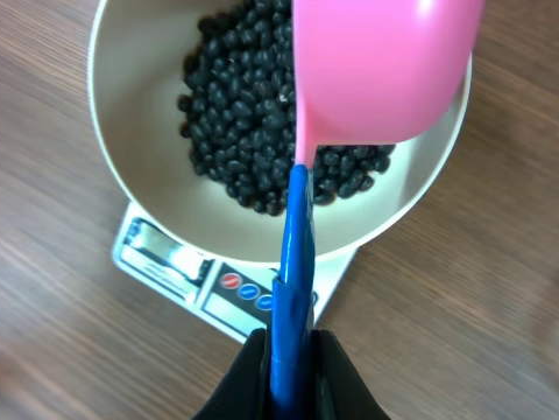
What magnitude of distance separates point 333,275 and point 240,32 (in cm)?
15.5

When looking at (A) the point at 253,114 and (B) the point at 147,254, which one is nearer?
(A) the point at 253,114

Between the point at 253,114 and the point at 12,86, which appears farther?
the point at 12,86

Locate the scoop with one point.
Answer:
(381,70)

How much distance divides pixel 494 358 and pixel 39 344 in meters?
0.353

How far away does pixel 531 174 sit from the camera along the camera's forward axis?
0.233 m

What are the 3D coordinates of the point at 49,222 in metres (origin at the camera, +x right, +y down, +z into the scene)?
(-0.185, 0.010, 0.311)

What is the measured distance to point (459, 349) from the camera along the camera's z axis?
250 millimetres

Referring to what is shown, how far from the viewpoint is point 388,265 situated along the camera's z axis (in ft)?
0.839

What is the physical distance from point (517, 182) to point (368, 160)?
0.356 feet

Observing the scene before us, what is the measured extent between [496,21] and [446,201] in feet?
0.385

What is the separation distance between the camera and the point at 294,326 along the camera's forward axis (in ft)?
0.239

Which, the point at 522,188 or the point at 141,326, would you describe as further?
the point at 141,326

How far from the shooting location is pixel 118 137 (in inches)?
7.36

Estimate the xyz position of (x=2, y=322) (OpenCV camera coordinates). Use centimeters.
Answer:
(-23.4, 9.5, 32.8)

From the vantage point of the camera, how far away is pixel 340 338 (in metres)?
0.266

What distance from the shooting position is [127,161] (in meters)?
0.187

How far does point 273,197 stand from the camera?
8.69 inches
